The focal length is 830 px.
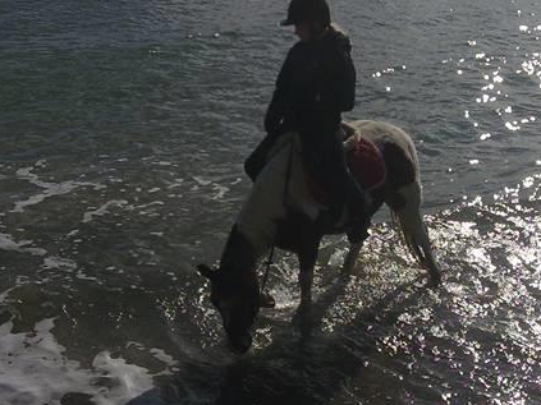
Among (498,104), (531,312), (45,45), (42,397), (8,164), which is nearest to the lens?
(42,397)

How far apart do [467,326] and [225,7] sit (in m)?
15.0

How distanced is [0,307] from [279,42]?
36.8 feet

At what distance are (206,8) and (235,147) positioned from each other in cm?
968

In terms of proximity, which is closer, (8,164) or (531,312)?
(531,312)

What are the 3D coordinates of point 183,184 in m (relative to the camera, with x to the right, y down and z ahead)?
(-1.12, -0.23, 10.77)

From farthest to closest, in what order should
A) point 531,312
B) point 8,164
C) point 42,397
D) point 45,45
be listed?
point 45,45 → point 8,164 → point 531,312 → point 42,397

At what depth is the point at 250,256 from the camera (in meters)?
6.63

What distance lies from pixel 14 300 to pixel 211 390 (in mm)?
2347

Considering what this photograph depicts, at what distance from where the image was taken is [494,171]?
37.3 ft

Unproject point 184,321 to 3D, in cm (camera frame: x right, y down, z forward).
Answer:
(-78, 109, 767)

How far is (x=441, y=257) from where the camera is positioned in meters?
8.94

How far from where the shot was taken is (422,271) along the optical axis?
8.62m

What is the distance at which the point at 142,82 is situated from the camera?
590 inches

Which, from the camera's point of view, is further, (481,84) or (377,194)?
(481,84)

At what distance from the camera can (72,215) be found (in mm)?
9820

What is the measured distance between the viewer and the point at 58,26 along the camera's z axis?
18658 millimetres

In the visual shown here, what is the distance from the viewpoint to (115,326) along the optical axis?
25.0 feet

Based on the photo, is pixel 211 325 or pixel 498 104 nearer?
pixel 211 325

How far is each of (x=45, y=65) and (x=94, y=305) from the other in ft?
28.9

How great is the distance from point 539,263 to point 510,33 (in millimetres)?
12152

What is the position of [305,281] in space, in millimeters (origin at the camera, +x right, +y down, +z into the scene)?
(315, 717, 7532)

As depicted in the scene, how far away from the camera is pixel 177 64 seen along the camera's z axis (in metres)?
16.1
